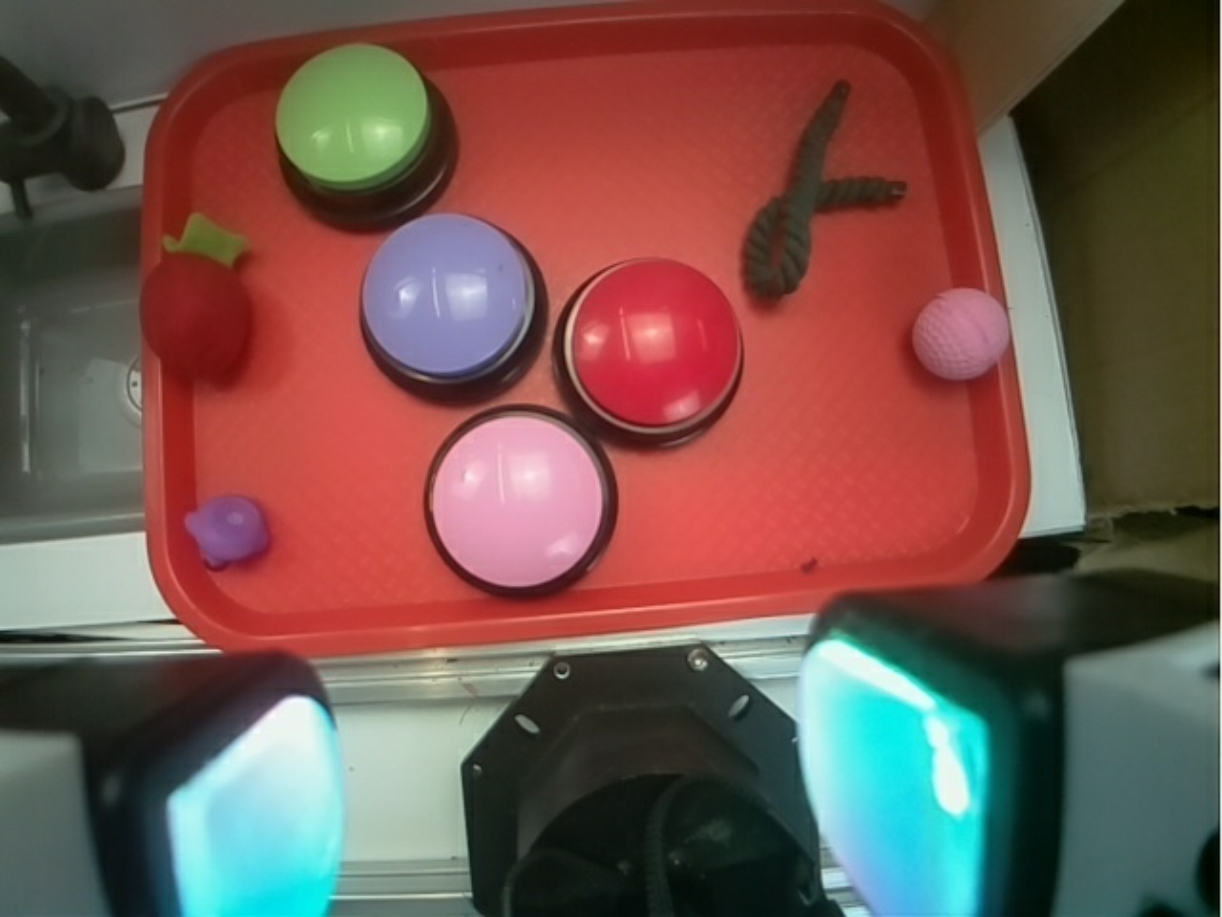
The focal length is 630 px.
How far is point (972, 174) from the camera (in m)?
0.29
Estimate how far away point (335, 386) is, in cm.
31.0
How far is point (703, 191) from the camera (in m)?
0.31
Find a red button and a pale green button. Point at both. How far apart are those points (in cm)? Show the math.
Red button: at (650, 348), depth: about 27.1 cm
Pale green button: at (358, 125), depth: about 28.5 cm
Offset in the image plane: about 17.2 cm
Depth offset = 28.5 - 27.1 = 1.4 cm
Total distance = sqrt(offset in the image plane^2 + depth offset^2) = sqrt(17.2^2 + 1.4^2) = 17.3 cm
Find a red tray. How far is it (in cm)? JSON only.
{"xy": [955, 480], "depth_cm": 29.7}
